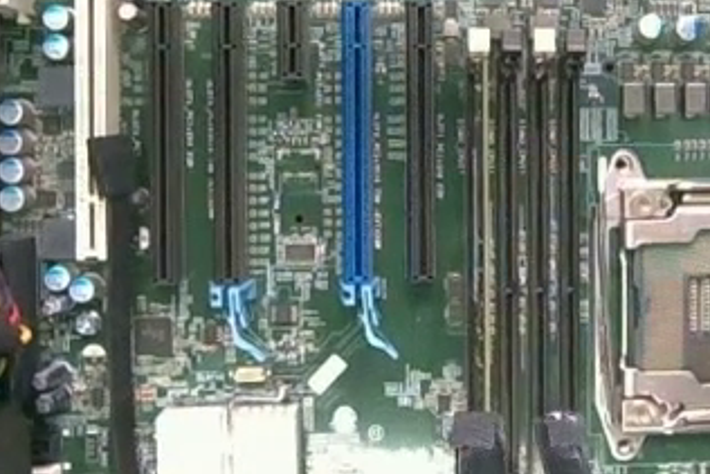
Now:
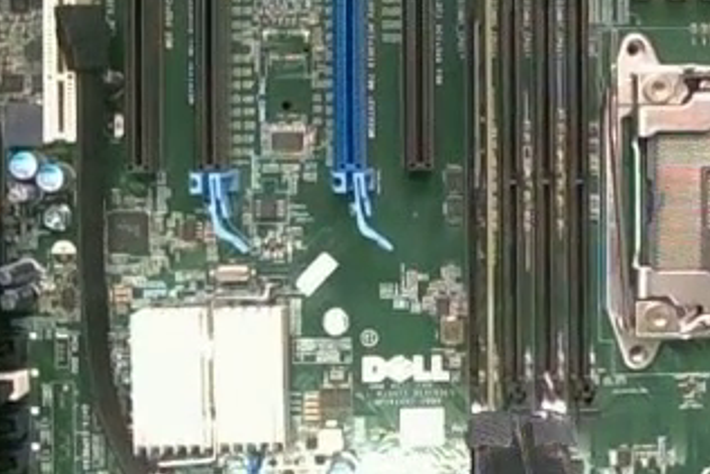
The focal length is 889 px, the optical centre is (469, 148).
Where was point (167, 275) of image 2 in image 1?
[189, 375]
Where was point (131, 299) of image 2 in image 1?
[156, 398]
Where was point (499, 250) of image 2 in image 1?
[496, 351]
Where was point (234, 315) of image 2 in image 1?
[252, 414]
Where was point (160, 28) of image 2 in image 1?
[183, 151]
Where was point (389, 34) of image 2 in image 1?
[394, 153]
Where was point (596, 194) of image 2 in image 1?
[586, 300]
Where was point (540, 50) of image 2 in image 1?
[534, 167]
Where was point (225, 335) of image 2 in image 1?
[243, 432]
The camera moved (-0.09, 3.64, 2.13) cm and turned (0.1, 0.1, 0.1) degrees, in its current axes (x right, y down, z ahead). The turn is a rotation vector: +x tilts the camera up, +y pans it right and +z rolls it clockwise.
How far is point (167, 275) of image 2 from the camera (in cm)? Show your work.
Match in image 1: (189, 375)
Lens distortion: small
Corrected for the turn = (189, 375) rotated by (-0.1, -0.1, -0.1) degrees = (188, 377)
Parallax in y = 377 - 275 = 102 px
Pixels from centre = 377 - 148 = 229 px
Depth = (focal length * move down - pixels from centre * move ahead) / parallax = (889 * 3.64 - 229 * 2.13) / 102 = (3235.96 - 487.77) / 102 = 2748.19 / 102 = 26.9 cm
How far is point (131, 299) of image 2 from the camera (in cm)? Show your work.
Match in image 1: (156, 398)
Lens distortion: small
Corrected for the turn = (156, 398) rotated by (-0.1, -0.1, -0.1) degrees = (155, 400)
Parallax in y = 400 - 299 = 101 px
Pixels from centre = 400 - 148 = 252 px
Depth = (focal length * move down - pixels from centre * move ahead) / parallax = (889 * 3.64 - 252 * 2.13) / 101 = (3235.96 - 536.76) / 101 = 2699.2 / 101 = 26.7 cm
